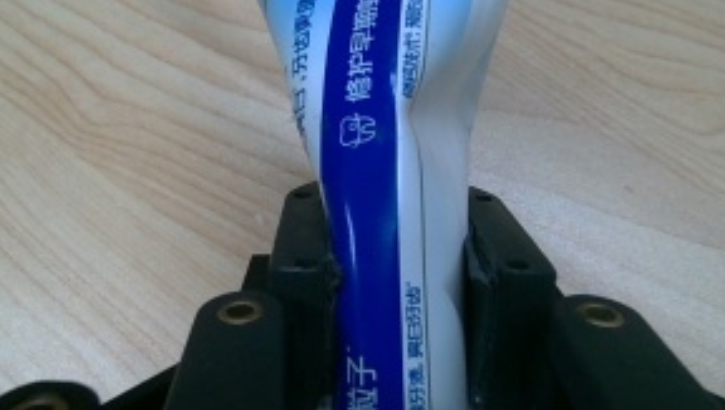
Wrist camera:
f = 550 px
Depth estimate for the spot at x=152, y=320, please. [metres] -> roughly 0.144 metres
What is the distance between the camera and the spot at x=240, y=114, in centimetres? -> roughly 16.1 centimetres
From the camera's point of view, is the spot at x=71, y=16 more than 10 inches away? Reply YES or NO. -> NO
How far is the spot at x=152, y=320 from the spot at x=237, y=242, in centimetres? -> roughly 3.0 centimetres
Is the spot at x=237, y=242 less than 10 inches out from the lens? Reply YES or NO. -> YES
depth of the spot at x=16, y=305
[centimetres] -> roughly 14.5 centimetres
